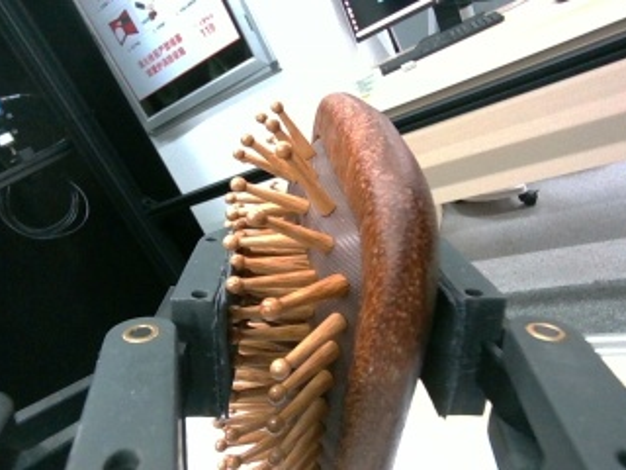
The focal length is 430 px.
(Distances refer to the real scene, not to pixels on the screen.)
Between point 609,183 and point 327,81, the distance is 1.16 m.
The distance between the lens and point 609,183 is 1.66 m.
Point 26,81 and point 87,312 sit about 0.77 m from each other.
The distance of point 452,42 from point 188,204 is about 0.96 m.
Measured from the camera, point 327,81 is 1.30 m away.
Point 188,204 is at a depth of 1.35 m.
